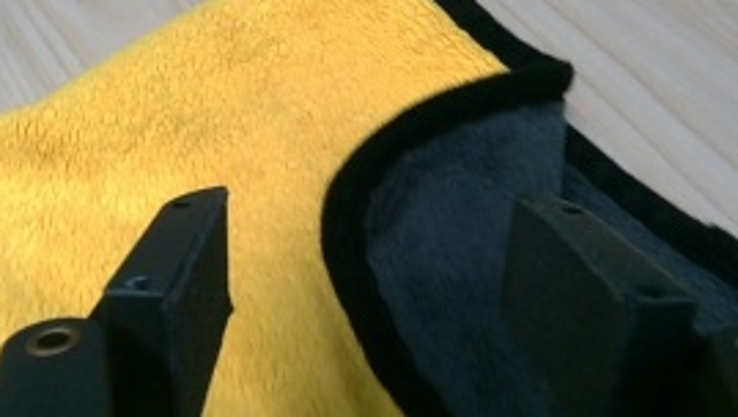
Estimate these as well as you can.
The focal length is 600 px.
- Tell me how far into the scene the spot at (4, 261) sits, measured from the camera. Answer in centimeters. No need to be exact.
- 14 centimeters
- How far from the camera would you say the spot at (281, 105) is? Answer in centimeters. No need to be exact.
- 17 centimeters
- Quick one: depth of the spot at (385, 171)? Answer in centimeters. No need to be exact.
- 16 centimeters
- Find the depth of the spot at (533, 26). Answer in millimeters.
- 202 millimeters
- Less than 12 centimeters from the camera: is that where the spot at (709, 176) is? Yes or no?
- no
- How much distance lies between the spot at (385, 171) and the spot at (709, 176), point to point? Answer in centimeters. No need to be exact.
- 9 centimeters
